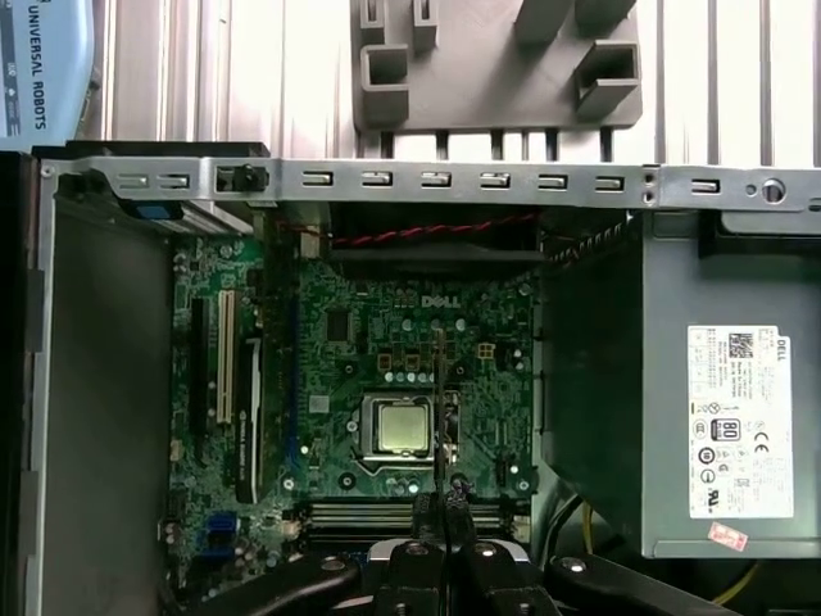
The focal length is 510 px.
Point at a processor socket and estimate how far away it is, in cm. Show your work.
Position in the image: (398, 417)
Endpoints: (396, 393), (396, 462)
Span in the image = 462 - 393 = 69 px
Physical span ~ 4.6 cm
Distance from the camera = focal length * physical span / span in the image = 510 * 4.6 / 69 = 34.0 cm
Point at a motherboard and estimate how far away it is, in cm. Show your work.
Position in the image: (312, 384)
Endpoints: (173, 416), (532, 413)
Span in the image = sqrt((532 - 173)**2 + (416 - 413)**2) = 359 px
Physical span ~ 24.2 cm
Distance from the camera = focal length * physical span / span in the image = 510 * 24.2 / 359 = 34.4 cm
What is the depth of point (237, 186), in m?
0.189
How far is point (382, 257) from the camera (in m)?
0.203
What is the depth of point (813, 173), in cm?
19.4
